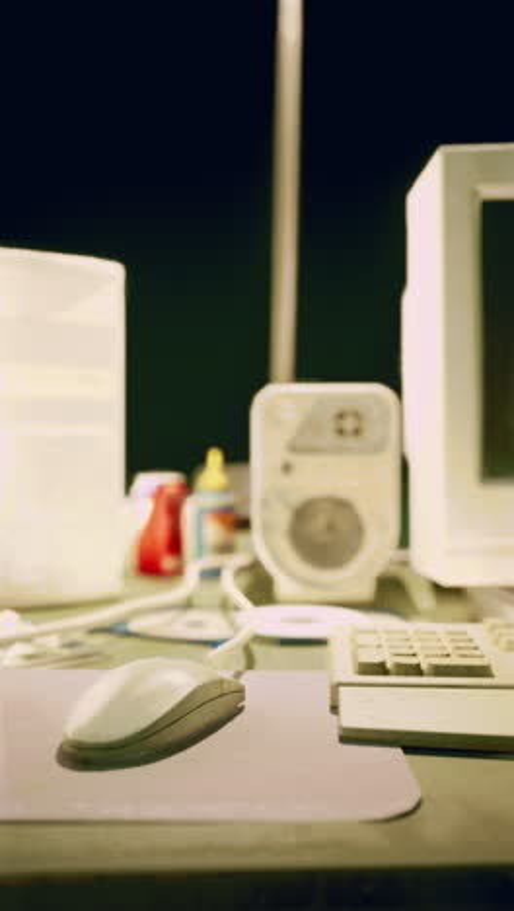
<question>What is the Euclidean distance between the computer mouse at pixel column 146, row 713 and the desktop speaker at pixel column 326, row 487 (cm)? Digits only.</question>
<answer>37.4</answer>
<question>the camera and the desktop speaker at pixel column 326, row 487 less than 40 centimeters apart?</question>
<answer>no</answer>
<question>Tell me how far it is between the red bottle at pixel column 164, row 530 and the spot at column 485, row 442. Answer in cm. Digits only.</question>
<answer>35.9</answer>
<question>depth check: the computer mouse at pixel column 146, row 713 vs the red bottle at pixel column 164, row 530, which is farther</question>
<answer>red bottle</answer>
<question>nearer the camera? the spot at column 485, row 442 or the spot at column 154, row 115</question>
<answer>spot at column 485, row 442</answer>
